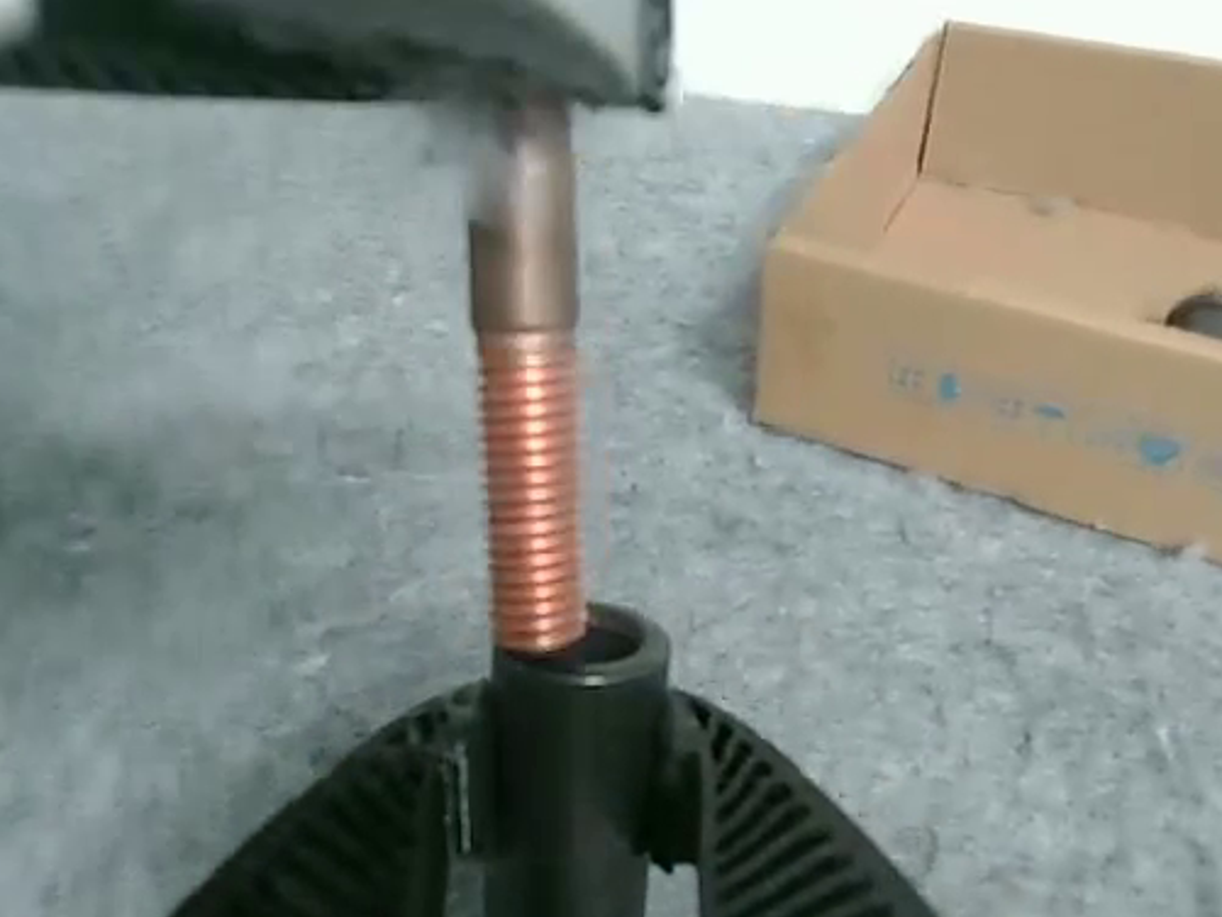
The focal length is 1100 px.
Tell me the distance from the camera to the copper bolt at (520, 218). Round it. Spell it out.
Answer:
Ten centimetres
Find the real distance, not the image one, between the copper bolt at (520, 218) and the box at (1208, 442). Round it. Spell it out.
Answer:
Eighteen centimetres
